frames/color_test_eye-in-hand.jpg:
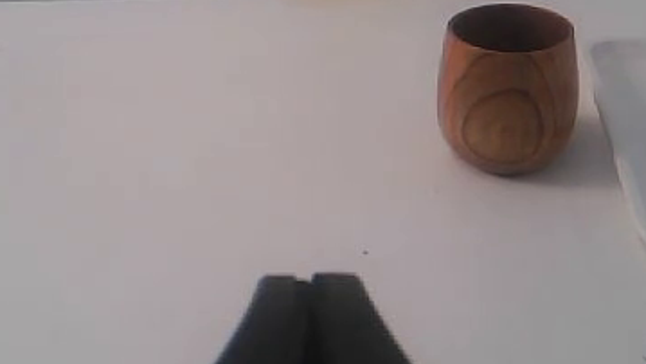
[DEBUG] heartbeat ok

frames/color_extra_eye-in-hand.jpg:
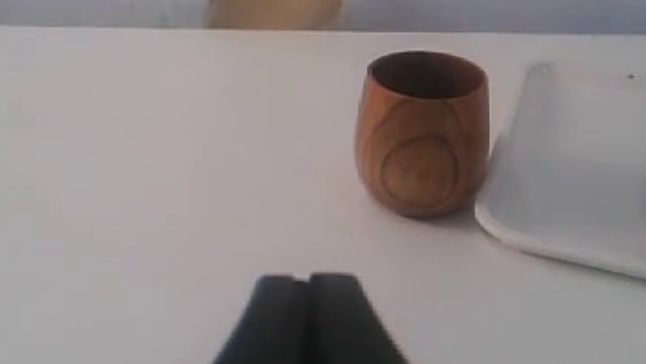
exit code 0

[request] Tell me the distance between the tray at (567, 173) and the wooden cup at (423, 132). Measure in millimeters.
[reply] 107 mm
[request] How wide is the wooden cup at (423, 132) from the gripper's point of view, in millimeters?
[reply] 62 mm
